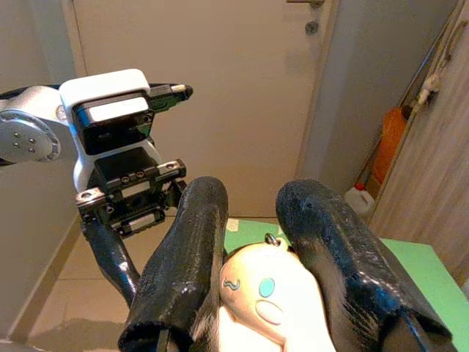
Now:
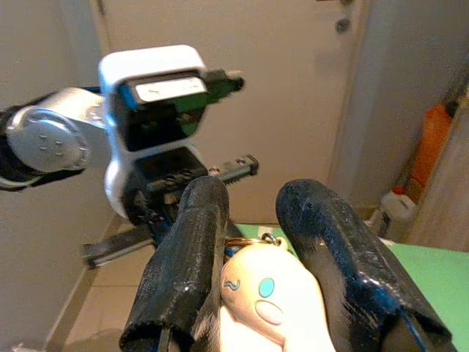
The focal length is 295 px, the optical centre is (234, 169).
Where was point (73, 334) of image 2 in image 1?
[38, 326]
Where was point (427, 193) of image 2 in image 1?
[383, 190]
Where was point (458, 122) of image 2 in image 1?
[412, 125]
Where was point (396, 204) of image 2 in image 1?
[357, 199]
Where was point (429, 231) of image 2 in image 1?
[384, 224]
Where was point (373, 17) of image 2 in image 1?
[340, 23]
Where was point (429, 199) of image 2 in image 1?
[385, 195]
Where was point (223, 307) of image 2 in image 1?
moved
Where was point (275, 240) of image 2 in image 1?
on the gripper
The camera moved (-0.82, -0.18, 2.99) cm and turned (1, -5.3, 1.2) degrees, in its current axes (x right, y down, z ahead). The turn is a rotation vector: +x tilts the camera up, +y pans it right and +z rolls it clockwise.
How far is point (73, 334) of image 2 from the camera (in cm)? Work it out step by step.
Match in image 1: (38, 326)
Lens distortion: small
Without the rotation = (38, 326) rotated by (-1, 5.3, -1.2) degrees = (77, 328)
Disparity in y = 328 - 334 = -6 px, too small to triangulate
Depth by eye ≈ 104.4 cm
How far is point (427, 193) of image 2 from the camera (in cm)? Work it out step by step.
Match in image 1: (383, 190)
Lens distortion: small
Without the rotation = (383, 190) rotated by (-1, 5.3, -1.2) degrees = (420, 193)
Disparity in x = 420 - 427 = -7 px, too small to triangulate
Depth by eye ≈ 101.9 cm
